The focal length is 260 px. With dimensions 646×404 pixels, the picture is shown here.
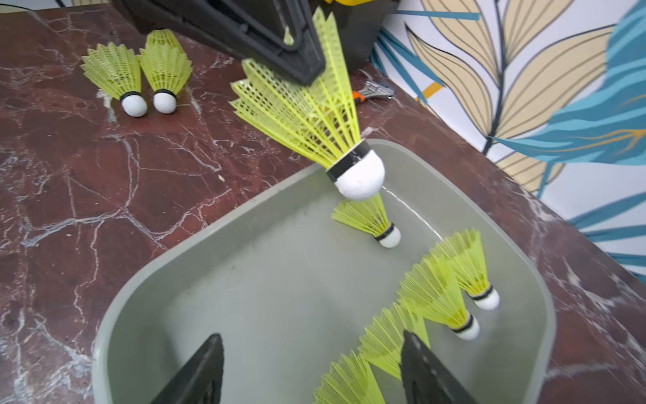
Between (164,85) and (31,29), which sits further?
(31,29)

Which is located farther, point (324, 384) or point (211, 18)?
point (324, 384)

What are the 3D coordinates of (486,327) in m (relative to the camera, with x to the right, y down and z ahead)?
(0.175, 0.126, 0.291)

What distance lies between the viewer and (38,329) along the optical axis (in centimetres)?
20.1

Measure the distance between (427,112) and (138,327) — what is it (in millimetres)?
522

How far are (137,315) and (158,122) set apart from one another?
24.3 cm

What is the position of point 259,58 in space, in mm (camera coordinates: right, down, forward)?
(-26, -55, 105)

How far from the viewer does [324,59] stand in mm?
115

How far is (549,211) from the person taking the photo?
437mm

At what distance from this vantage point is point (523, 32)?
0.40 m

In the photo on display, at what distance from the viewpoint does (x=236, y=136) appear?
0.36 metres

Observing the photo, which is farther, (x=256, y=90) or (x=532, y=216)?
(x=532, y=216)

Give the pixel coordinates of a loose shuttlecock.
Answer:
[347, 394]

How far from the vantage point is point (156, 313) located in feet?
0.71

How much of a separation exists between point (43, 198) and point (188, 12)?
0.29 metres

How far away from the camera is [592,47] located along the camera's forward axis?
1.180 feet

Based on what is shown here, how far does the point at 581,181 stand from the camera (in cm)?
43.0

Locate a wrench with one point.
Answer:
(374, 92)

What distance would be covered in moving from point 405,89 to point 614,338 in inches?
18.71
